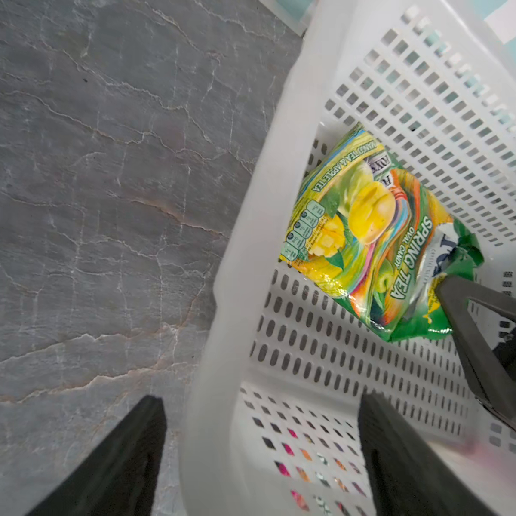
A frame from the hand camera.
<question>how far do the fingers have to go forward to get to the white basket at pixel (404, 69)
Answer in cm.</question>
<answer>Approximately 16 centimetres.</answer>
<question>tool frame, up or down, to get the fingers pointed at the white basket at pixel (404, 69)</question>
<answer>Up.</answer>
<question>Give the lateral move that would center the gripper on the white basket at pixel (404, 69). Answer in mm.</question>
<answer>98 millimetres to the right.</answer>
